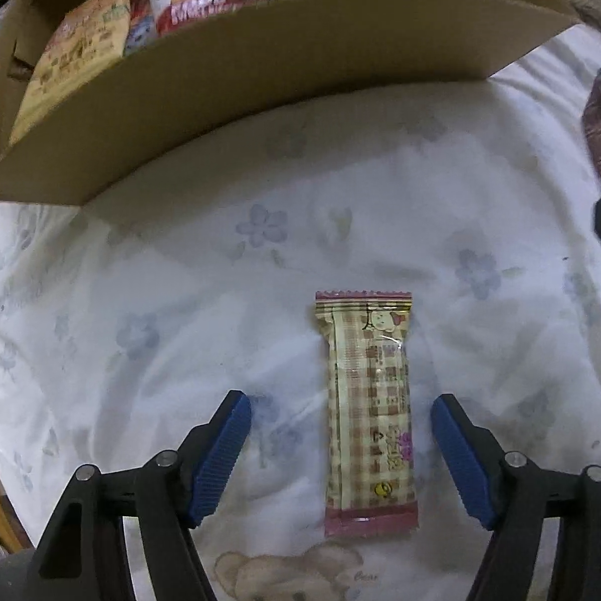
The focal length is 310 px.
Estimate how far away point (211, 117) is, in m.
0.11
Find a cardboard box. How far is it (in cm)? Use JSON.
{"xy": [226, 68], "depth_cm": 7.8}
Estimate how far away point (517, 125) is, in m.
0.13
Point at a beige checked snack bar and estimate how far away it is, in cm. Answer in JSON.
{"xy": [364, 327], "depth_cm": 11.4}
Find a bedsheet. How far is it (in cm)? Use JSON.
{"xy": [114, 318], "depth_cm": 11.7}
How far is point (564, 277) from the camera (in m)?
0.12
